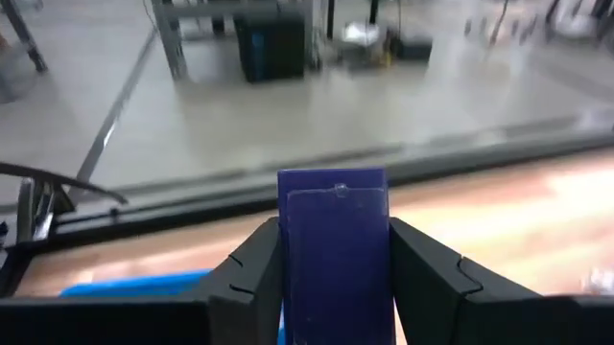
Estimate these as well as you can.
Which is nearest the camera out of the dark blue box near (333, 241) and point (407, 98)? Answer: The dark blue box near (333, 241).
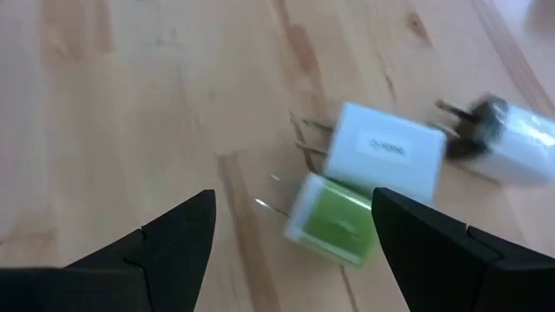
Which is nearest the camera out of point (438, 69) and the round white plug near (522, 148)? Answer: The round white plug near (522, 148).
